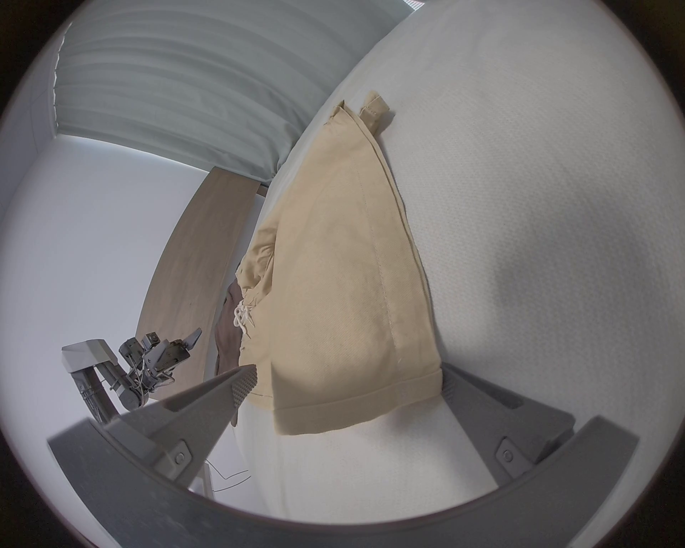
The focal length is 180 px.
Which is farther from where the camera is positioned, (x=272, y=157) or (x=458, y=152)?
(x=272, y=157)

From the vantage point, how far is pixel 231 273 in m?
0.971

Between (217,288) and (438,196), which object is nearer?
(438,196)

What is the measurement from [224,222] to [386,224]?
1.238m

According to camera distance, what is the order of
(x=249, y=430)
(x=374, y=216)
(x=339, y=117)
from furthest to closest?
(x=249, y=430) > (x=339, y=117) > (x=374, y=216)

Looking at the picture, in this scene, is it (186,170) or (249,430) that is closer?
(249,430)

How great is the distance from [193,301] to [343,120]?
105.2cm

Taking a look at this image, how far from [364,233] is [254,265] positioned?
10.18 inches

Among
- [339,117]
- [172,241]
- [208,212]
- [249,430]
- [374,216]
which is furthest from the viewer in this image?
[208,212]

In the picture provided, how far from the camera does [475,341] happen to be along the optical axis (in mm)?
60

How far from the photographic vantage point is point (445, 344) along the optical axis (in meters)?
0.070

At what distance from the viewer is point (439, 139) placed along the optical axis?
95 millimetres

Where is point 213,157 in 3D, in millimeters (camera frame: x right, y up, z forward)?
(-916, 844, 1025)

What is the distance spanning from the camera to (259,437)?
0.214 m

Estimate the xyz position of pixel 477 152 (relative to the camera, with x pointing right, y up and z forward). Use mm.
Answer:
(71, 63, 72)

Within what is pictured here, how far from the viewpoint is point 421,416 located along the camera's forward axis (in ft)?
0.219

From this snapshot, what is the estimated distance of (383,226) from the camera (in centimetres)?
10.6

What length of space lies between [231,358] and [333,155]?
500mm

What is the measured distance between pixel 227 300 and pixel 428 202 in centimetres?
62.9

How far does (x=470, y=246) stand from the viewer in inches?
2.79

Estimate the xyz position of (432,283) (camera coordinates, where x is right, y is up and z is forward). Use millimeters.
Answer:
(44, -4, 83)

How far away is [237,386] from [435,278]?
0.363ft

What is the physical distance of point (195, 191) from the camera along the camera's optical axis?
3.356ft
